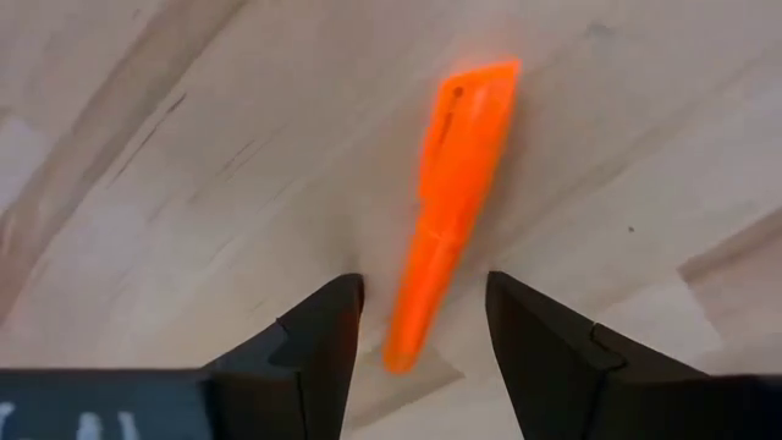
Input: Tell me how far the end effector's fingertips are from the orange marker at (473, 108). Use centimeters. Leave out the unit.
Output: 5.8
